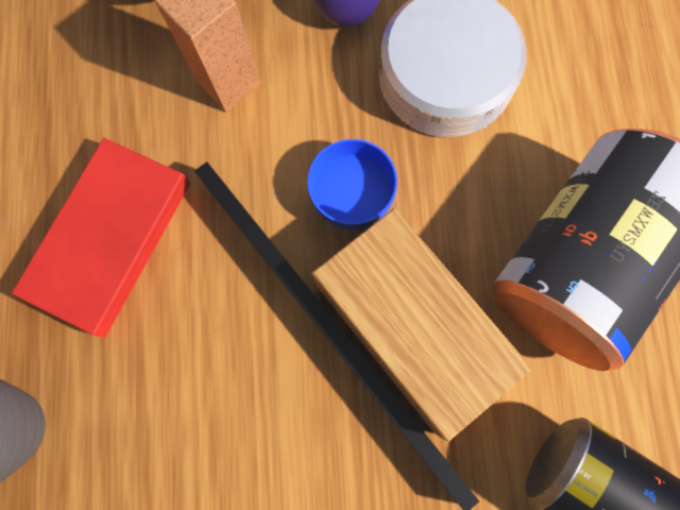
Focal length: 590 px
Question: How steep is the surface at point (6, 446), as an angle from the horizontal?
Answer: 82 degrees

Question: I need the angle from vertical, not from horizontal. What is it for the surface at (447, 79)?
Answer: 90 degrees

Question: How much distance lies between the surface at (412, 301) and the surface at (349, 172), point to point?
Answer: 0.10 meters

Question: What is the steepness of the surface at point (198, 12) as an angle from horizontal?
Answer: 0 degrees

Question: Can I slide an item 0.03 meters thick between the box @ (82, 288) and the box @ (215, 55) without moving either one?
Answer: yes

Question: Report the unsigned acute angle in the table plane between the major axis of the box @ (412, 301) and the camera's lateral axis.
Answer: 51 degrees

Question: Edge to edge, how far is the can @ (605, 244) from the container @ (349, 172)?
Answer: 0.07 meters

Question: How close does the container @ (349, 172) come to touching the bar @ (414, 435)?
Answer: 0.03 meters

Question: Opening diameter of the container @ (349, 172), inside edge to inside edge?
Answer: 0.05 meters

